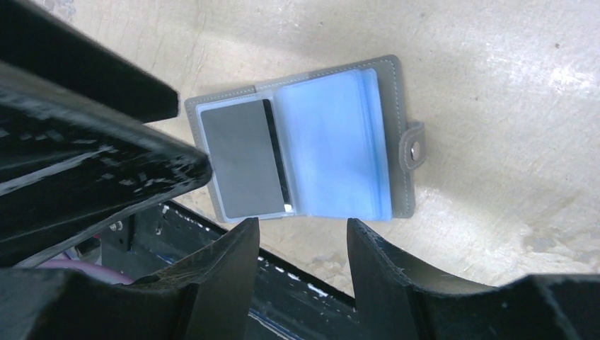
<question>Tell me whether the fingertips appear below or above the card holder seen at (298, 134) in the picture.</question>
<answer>below</answer>
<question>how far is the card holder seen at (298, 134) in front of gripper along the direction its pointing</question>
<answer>83 millimetres</answer>
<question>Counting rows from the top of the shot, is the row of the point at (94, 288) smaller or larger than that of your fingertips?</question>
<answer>larger</answer>
